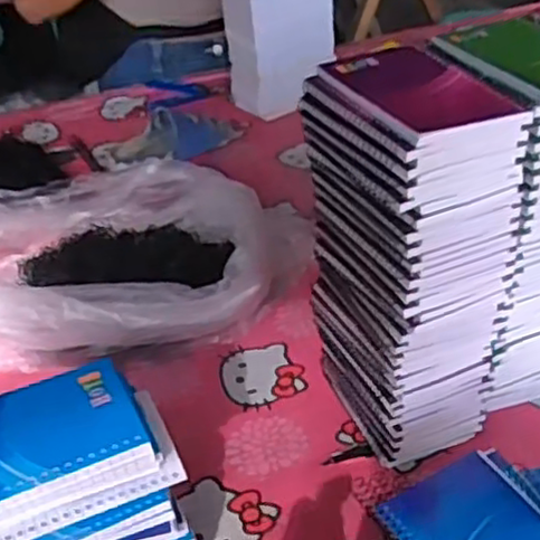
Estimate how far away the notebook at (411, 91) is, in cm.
47.8
